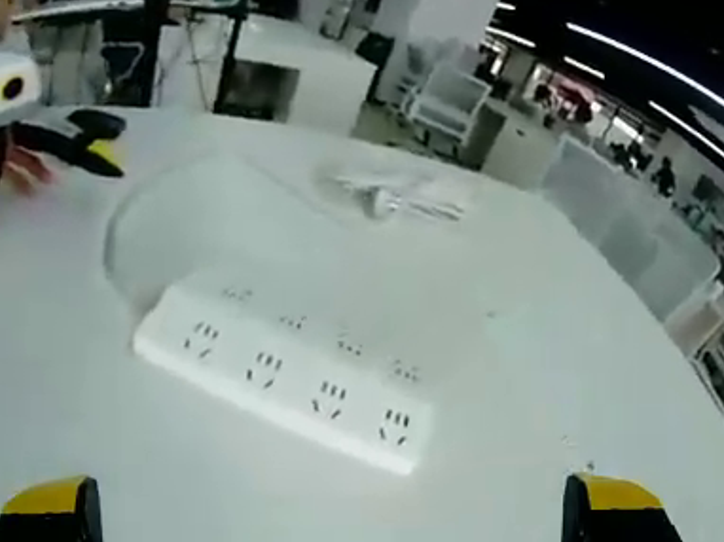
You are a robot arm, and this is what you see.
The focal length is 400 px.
<question>Compute the depth of the spot at column 175, row 192 in camera coordinates. (Unit: centimetres) Reply in plain English.</question>
<answer>Depth: 40.9 cm.</answer>
<question>Which is at a greater distance from the camera, the spot at column 237, row 531 or the spot at column 279, row 114? Reply in plain English.</question>
<answer>the spot at column 279, row 114</answer>
<question>Tell me how far into the scene the spot at column 245, row 90 sits, measured from the camera. (Unit: centimetres) Reply in plain English.</question>
<answer>About 197.2 cm.</answer>
